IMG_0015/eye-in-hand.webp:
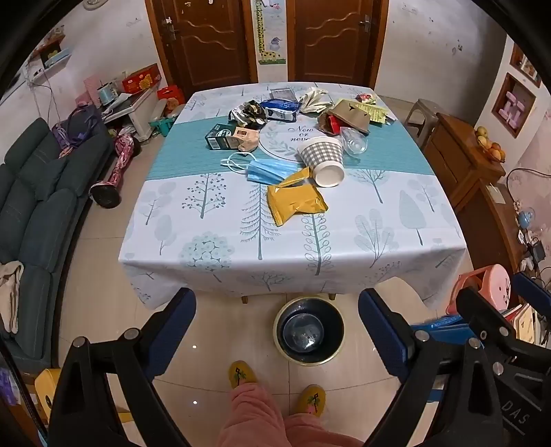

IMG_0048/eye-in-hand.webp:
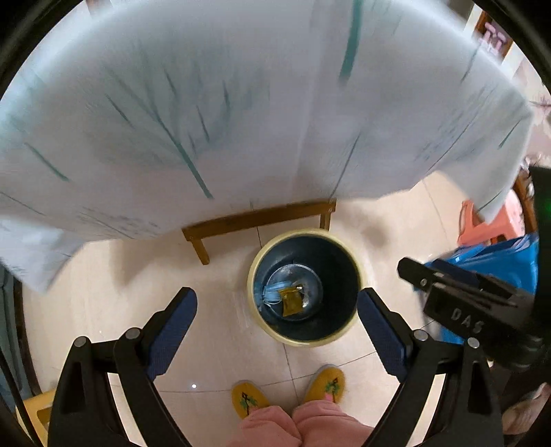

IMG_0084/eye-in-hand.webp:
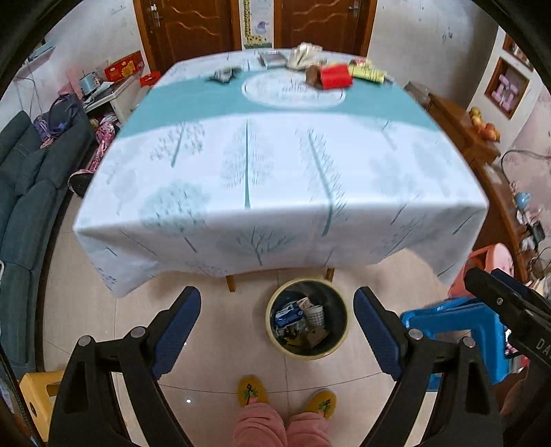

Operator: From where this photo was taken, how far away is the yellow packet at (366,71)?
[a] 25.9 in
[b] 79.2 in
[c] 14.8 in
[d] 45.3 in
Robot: [c] 14.8 in
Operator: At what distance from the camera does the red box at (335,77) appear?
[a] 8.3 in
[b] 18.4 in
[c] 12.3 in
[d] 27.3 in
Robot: [c] 12.3 in
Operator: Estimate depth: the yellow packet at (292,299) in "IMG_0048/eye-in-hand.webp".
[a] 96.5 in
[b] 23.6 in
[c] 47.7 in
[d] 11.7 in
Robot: [b] 23.6 in
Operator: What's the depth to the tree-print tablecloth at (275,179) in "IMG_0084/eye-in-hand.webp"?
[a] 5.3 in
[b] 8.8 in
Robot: [b] 8.8 in
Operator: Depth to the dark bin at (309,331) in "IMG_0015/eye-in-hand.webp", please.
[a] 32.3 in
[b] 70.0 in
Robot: [a] 32.3 in
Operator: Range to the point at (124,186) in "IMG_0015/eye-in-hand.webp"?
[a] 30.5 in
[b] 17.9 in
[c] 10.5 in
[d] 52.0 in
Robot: [d] 52.0 in
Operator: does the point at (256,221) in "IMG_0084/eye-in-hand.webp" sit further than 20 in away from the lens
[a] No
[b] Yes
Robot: [a] No
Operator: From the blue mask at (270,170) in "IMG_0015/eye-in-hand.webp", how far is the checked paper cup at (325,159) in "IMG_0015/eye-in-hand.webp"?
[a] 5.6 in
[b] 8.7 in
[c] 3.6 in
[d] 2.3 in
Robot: [c] 3.6 in
